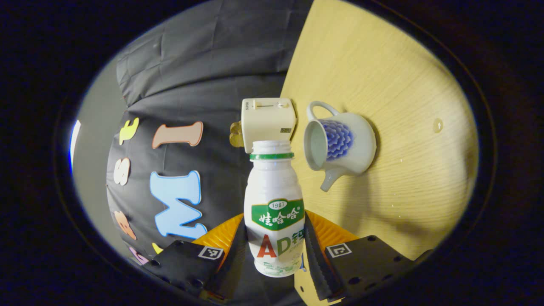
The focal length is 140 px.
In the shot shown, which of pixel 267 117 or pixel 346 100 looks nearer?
pixel 346 100

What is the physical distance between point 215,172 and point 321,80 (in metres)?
0.545

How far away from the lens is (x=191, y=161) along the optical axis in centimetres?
55.8

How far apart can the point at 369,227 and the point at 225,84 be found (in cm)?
78.8

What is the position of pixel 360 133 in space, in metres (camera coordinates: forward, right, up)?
(0.105, 0.082, 0.024)

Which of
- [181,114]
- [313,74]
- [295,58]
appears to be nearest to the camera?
[313,74]

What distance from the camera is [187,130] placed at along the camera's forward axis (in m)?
0.624

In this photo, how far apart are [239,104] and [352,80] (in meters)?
0.645

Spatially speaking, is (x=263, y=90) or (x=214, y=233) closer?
(x=214, y=233)

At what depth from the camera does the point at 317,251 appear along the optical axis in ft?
0.206

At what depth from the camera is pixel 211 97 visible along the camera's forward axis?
68.5cm

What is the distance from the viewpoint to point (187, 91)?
25.04 inches

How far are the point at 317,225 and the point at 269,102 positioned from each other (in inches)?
14.88

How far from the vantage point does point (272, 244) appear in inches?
3.64

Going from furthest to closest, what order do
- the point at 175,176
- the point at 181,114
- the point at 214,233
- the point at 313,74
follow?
the point at 181,114, the point at 175,176, the point at 313,74, the point at 214,233

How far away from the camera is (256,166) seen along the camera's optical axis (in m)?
0.110

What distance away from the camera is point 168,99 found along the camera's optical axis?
0.660 m

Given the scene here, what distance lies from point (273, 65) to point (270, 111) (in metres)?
0.323

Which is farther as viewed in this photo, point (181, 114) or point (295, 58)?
point (181, 114)

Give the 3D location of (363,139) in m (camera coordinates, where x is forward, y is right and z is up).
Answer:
(0.104, 0.085, 0.018)

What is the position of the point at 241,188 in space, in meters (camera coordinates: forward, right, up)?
(0.547, -0.130, -0.154)

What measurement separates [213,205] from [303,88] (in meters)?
0.580

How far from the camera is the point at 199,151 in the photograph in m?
0.582
